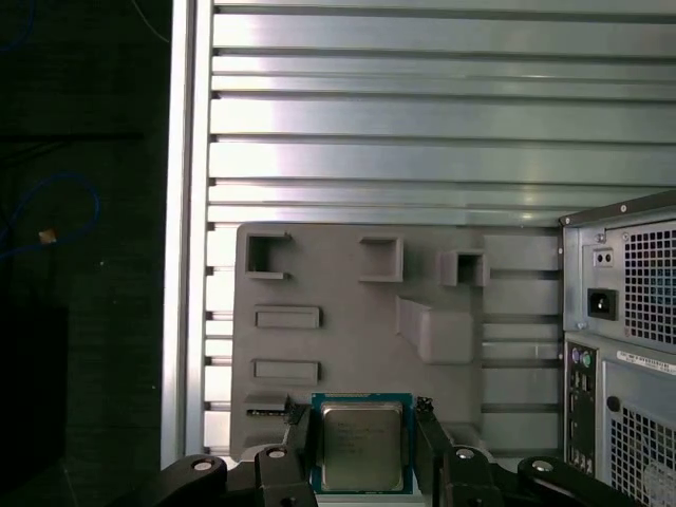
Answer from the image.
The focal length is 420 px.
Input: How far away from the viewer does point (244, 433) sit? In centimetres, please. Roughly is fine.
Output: 36
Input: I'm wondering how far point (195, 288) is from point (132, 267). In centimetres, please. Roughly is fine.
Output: 96
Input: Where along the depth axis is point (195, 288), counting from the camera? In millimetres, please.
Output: 370
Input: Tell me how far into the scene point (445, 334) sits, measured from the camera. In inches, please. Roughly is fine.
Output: 9
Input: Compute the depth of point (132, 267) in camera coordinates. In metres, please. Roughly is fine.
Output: 1.21
